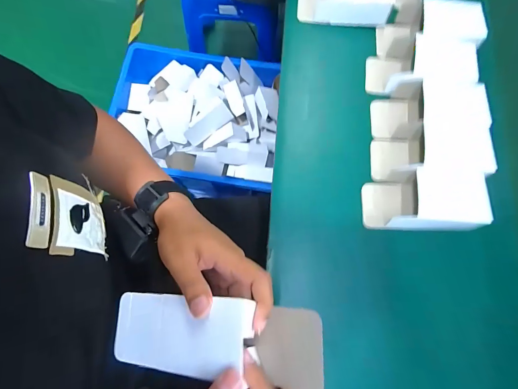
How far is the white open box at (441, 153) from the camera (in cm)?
38.4
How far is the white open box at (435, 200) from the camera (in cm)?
37.0
